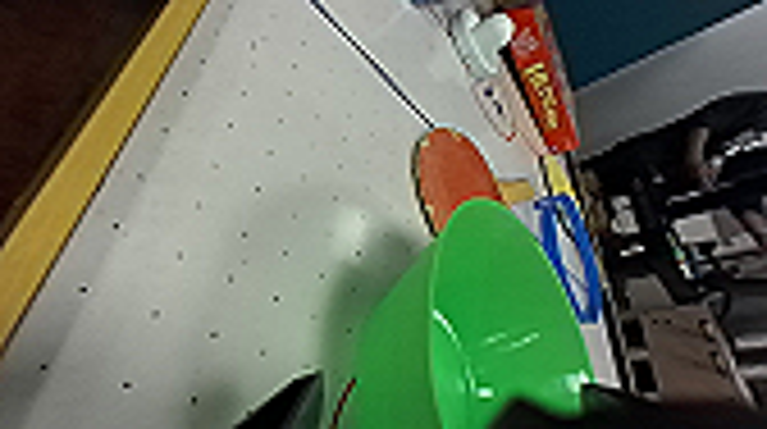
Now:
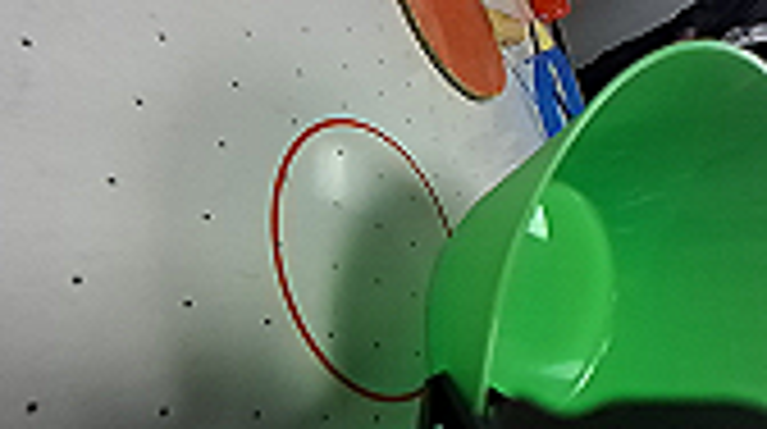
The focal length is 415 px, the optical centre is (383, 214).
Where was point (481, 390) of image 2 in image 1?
on the gripper
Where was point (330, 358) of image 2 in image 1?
out of view
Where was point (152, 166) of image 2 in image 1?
out of view
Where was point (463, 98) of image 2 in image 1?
hidden
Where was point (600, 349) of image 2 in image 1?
out of view
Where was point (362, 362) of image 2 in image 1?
out of view
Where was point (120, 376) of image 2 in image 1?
out of view
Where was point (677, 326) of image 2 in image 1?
out of view
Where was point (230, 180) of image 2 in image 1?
out of view
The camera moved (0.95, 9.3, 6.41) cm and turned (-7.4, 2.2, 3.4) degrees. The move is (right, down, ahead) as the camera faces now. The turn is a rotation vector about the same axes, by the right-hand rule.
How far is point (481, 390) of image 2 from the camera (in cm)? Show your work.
Match in image 1: it moves with the camera, so can't triangulate
Estimated depth ~ 9.0 cm
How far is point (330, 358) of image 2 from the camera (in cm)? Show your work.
Match in image 1: out of view, so can't triangulate
Estimated depth ~ 13.9 cm
